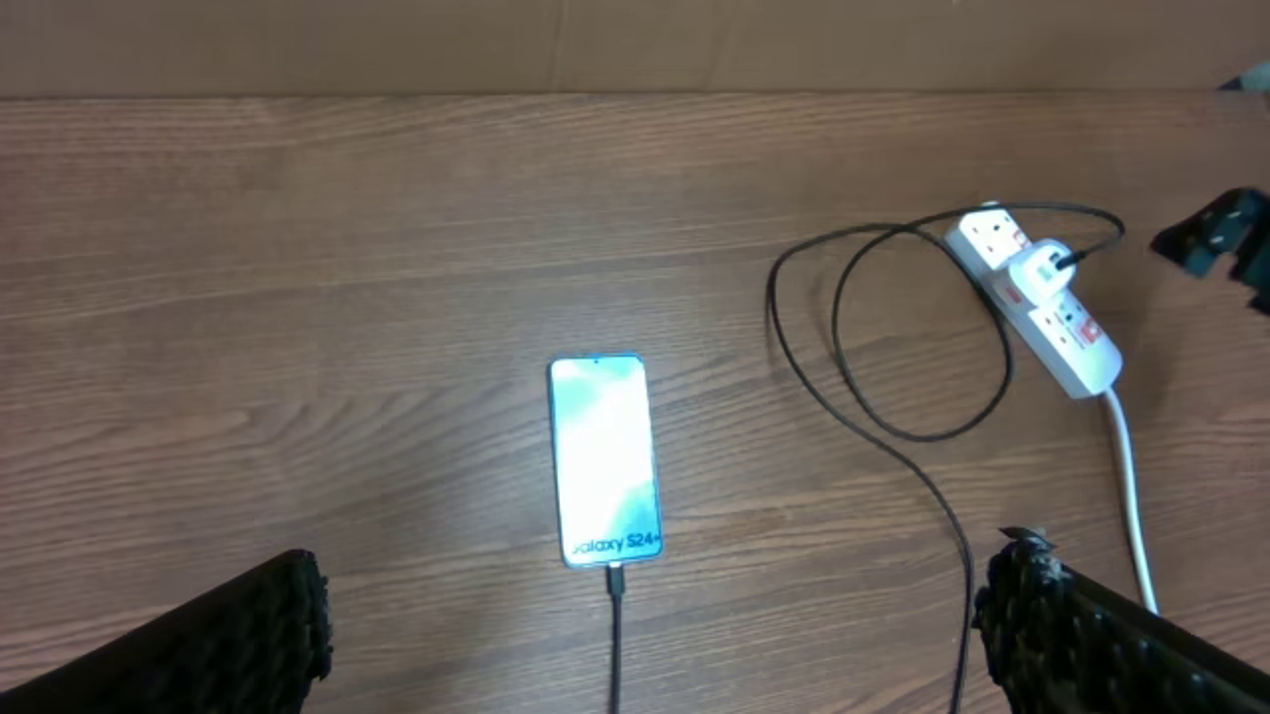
Query: Tell me how far into the scene the power strip at (1007, 260) sits, measured from the camera.
Result: 59.5 centimeters
Query: How far does the camera sit from the phone?
Result: 50.3 centimeters
Query: What is the longest measurement of the phone?
Result: 15.9 centimeters
